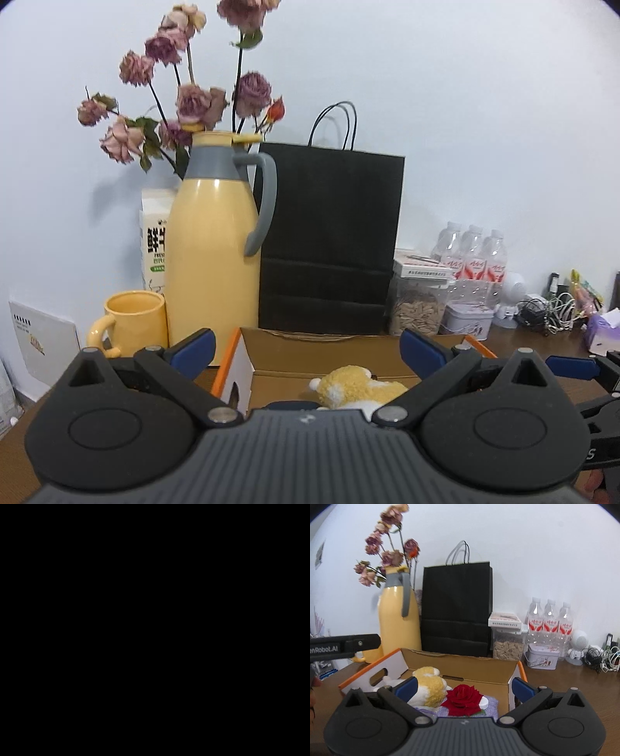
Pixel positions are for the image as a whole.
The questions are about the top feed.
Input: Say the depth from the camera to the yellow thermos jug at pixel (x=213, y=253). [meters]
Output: About 0.341 m from the camera.
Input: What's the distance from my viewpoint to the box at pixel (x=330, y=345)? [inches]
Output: Approximately 14.2 in.
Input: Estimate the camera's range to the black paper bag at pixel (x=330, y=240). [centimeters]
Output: About 49.3 cm from the camera.
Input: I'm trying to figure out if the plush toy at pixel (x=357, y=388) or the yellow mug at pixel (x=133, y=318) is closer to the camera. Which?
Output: That's the plush toy.
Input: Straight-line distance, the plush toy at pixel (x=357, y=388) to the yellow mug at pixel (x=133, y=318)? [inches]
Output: I'd say 11.4 in.
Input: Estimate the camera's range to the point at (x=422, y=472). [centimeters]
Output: 4.0 cm from the camera.
